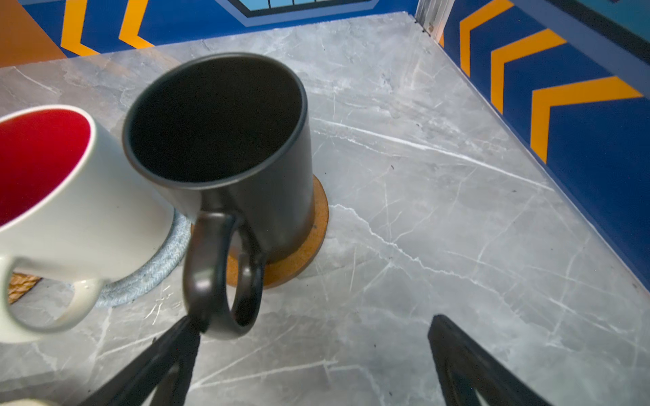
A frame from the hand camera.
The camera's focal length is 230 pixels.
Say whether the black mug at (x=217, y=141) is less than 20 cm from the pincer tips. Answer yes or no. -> Yes.
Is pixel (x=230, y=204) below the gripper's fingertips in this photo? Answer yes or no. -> No.
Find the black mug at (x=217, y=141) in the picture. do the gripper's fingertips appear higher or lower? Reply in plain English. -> The gripper's fingertips are lower in the picture.
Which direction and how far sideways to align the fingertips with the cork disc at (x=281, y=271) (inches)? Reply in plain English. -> The lateral move that lines the hand up with the cork disc at (x=281, y=271) is 1 in to the left.
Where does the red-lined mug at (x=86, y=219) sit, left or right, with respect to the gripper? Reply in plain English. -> In this image, the red-lined mug at (x=86, y=219) sits on the gripper's left.
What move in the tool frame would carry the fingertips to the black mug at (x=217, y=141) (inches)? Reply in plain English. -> In the end effector's own frame, reaching the black mug at (x=217, y=141) takes a move of 3 in to the left, 2 in up and 4 in forward.
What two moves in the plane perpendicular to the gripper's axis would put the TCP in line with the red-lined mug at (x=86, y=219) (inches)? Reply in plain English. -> The alignment correction needed for the red-lined mug at (x=86, y=219) in the gripper's frame is 5 in to the left and 1 in up.
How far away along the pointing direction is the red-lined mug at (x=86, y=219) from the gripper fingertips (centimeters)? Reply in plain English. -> Counting only the direction the gripper points, the red-lined mug at (x=86, y=219) is ahead of the jaw tips by 4 cm.
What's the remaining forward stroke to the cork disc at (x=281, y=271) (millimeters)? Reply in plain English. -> Depth-wise, along the approach, the cork disc at (x=281, y=271) lies in front of the fingers by 62 mm.
